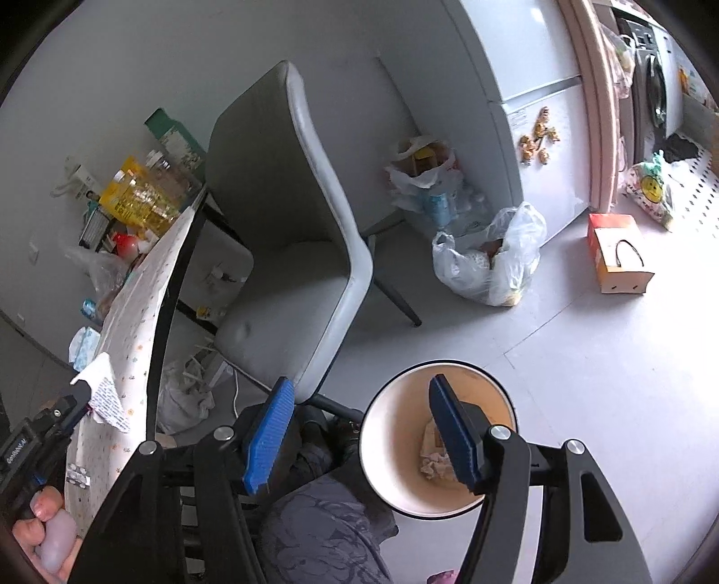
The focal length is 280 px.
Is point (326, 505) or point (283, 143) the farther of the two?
point (283, 143)

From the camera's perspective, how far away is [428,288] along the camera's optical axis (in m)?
1.013

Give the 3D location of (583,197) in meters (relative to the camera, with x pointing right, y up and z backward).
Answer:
(0.849, 0.419, -0.727)

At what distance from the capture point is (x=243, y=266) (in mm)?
1191

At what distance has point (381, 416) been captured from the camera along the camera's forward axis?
0.440 metres

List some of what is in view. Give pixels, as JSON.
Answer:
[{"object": "bin", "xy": [438, 438]}]

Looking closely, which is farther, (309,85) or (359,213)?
(359,213)

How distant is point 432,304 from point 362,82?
0.873m

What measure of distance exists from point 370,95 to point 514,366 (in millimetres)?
1055

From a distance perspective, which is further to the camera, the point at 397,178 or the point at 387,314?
the point at 387,314

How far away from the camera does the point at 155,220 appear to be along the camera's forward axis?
51.9 cm

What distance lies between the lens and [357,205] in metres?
1.151

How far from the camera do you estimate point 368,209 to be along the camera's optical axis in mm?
1175

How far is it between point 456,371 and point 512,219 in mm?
469

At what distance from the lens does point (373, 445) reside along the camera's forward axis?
41.7 centimetres

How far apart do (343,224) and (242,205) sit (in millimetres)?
380

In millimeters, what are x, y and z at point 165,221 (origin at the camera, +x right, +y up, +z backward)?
(-483, 214, -538)

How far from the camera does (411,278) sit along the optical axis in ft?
3.543
